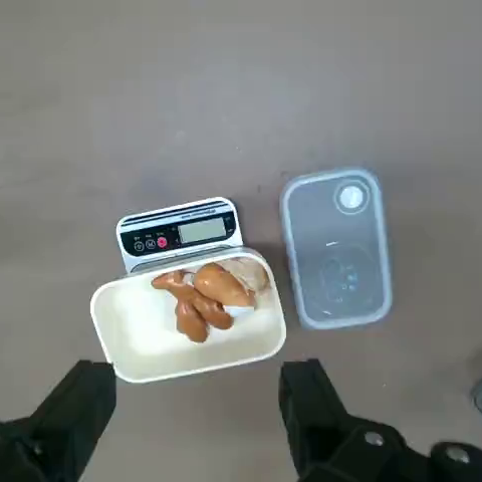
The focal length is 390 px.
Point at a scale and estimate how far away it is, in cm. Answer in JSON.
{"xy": [156, 236], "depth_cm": 46.4}
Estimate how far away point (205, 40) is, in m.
0.427
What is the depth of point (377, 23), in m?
0.408
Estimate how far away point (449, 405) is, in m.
0.504
